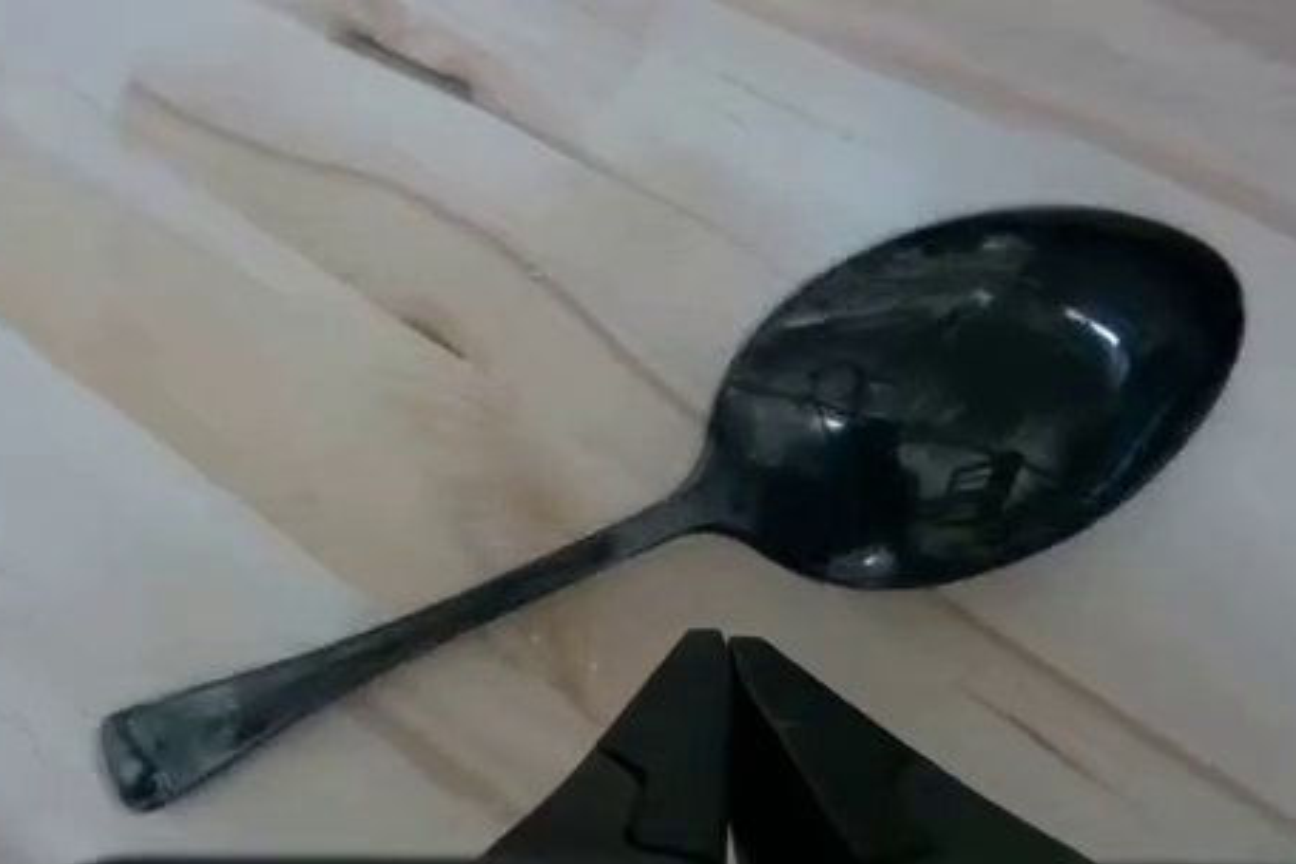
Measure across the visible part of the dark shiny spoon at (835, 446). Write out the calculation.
Physical span ≈ 20.2 cm
Endpoints: (103, 740), (1237, 286)
Span in the image = √((1237 − 103)² + (740 − 286)²) = 1222 px
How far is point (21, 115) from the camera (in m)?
0.171
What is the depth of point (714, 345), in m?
0.134
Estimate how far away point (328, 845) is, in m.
0.164
